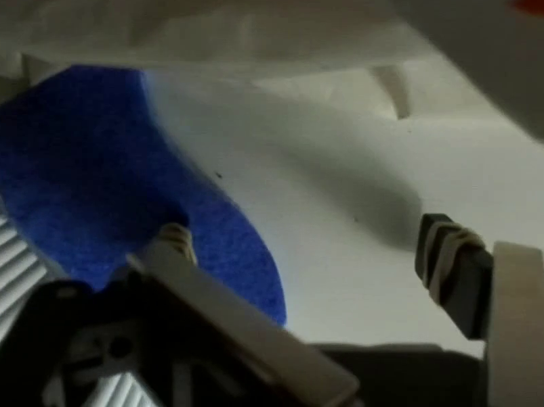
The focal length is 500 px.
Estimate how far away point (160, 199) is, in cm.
16.8
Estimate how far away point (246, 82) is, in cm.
16.7
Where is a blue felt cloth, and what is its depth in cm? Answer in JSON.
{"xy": [95, 182], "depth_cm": 16.9}
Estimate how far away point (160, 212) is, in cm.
16.8
